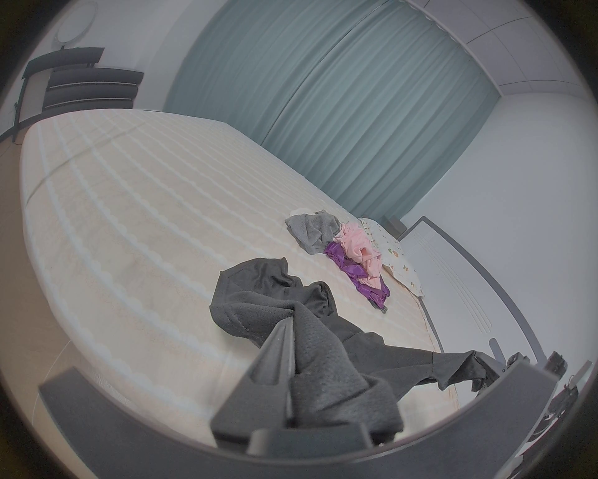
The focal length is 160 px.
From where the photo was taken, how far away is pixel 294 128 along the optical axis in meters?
1.394

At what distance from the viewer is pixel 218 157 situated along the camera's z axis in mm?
584

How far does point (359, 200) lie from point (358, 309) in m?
1.425

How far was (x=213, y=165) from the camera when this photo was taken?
1.685 ft

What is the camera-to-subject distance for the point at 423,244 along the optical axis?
111.1cm

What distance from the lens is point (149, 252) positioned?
0.656 feet

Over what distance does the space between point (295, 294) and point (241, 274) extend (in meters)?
0.108

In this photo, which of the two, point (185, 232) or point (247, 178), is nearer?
point (185, 232)

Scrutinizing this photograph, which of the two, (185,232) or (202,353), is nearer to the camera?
(202,353)

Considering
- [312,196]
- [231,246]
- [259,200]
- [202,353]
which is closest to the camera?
[202,353]

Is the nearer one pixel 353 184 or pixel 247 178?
pixel 247 178

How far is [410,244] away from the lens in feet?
4.051

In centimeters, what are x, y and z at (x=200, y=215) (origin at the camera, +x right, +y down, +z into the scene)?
(-21.9, -5.4, 32.5)

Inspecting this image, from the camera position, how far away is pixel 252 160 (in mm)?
813

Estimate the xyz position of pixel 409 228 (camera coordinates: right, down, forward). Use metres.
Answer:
(1.063, -0.102, 1.364)

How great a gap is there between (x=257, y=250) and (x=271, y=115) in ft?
5.292

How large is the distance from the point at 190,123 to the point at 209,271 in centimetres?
97.5

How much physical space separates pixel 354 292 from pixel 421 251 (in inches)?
39.30

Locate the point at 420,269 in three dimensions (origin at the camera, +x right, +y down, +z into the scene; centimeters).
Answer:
(89.7, 22.5, 101.0)

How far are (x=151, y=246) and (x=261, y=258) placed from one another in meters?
0.214

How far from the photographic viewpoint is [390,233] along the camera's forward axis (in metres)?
1.508

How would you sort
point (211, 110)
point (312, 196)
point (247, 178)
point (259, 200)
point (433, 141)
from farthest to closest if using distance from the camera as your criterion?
point (211, 110) → point (433, 141) → point (312, 196) → point (247, 178) → point (259, 200)

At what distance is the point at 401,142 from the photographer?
126.5 cm
